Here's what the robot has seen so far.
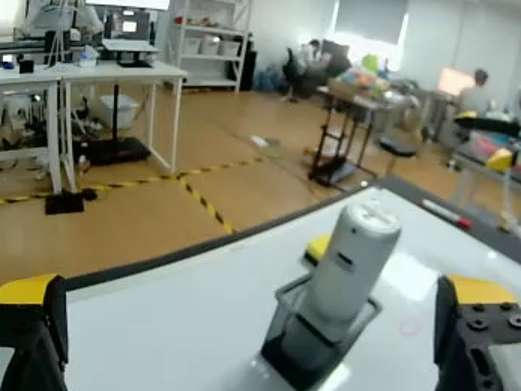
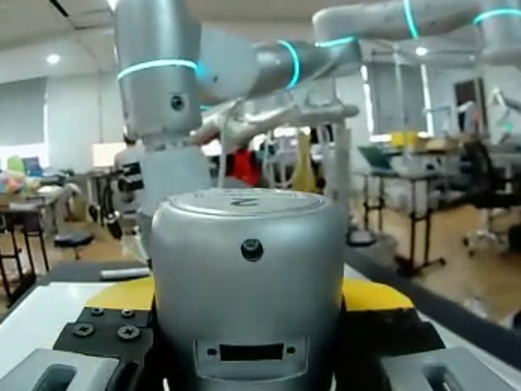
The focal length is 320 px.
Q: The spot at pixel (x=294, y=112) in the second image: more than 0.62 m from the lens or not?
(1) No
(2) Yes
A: (2)
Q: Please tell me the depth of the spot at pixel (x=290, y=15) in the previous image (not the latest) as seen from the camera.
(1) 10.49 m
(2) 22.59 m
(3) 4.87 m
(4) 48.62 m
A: (3)
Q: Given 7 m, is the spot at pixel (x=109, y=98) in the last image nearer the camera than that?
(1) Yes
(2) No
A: (1)
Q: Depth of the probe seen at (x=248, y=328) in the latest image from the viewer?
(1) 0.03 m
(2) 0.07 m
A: (2)
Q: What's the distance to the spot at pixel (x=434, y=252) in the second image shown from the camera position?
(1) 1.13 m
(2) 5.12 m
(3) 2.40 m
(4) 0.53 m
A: (3)
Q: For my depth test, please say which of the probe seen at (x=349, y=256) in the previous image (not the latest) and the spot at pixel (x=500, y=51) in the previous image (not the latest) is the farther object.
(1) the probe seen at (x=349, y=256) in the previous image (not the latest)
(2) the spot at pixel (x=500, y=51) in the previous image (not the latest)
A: (2)
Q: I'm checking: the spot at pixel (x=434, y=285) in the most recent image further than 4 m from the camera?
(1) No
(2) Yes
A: (1)
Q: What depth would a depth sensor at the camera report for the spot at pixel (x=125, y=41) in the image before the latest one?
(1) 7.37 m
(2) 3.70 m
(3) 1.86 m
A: (3)
